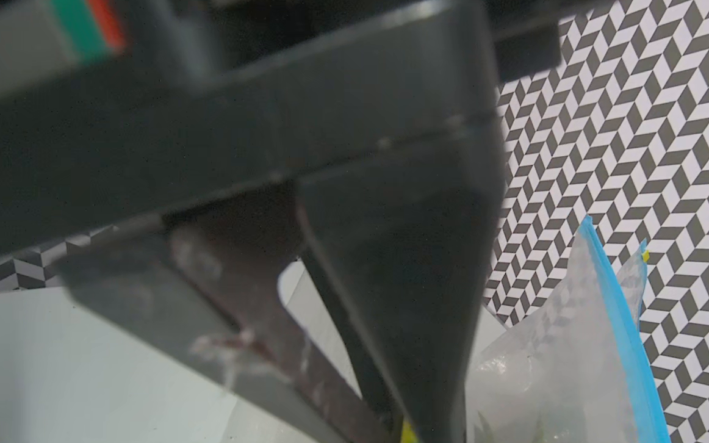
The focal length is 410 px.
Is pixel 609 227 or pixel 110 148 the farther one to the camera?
pixel 609 227

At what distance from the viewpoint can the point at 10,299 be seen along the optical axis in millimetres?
479

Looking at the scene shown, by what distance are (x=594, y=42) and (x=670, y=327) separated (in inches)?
15.41

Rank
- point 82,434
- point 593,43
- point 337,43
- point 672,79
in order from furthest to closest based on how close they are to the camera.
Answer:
point 593,43 → point 672,79 → point 82,434 → point 337,43

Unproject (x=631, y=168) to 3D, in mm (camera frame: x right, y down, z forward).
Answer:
(388, -68, 556)

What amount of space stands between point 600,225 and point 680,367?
0.207m

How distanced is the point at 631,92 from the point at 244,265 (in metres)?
0.662

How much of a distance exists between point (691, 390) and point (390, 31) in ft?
2.181

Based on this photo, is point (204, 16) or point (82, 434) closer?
point (204, 16)

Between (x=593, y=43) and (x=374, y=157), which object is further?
(x=593, y=43)

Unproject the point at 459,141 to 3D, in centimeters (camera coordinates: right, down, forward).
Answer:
(1.1, -0.8, 4.3)

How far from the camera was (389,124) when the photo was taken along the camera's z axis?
43 mm

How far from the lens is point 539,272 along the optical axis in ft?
2.188

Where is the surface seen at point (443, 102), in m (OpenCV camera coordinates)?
(0.009, -0.011, 0.042)

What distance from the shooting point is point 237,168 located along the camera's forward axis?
0.154 feet

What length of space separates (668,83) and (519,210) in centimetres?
26.0

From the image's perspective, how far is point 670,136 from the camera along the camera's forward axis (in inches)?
20.44

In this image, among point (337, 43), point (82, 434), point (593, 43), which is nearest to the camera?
point (337, 43)

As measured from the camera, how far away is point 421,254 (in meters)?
0.051

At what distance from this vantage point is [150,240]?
52 millimetres

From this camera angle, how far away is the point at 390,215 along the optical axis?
4.8 centimetres

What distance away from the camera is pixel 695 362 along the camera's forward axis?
0.484 meters
